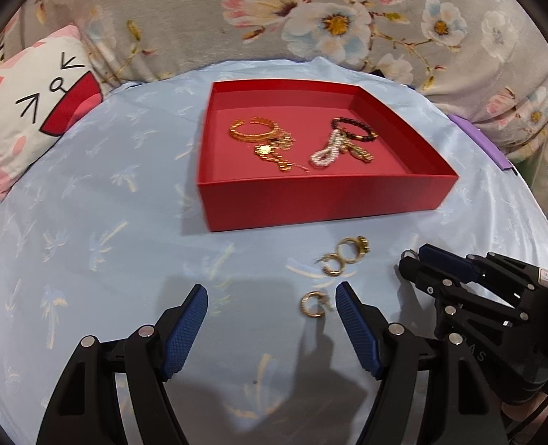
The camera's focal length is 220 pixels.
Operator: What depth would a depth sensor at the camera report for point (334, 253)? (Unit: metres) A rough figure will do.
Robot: approximately 0.16 m
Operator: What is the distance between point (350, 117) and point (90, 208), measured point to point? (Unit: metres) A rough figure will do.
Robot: approximately 0.38 m
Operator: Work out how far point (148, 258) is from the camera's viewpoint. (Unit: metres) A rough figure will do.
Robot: approximately 0.15 m
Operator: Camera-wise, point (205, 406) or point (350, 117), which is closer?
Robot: point (205, 406)
